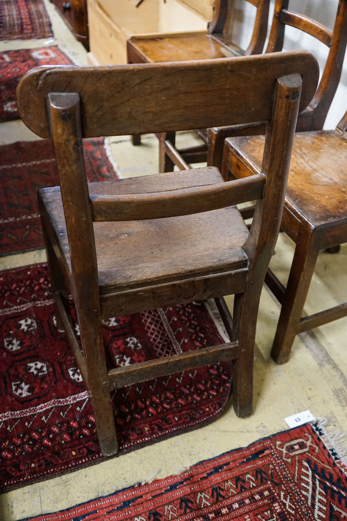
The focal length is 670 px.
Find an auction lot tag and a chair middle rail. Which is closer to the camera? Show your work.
Auction lot tag: at (299, 419), depth ≈ 153.2 cm
Chair middle rail: at (177, 200), depth ≈ 107.3 cm
Depths: 107.3 < 153.2
Answer: chair middle rail
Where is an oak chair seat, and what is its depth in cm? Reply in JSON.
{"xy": [156, 236], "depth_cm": 131.9}
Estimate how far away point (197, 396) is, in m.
1.570
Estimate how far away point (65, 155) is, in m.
0.993
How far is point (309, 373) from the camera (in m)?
1.650
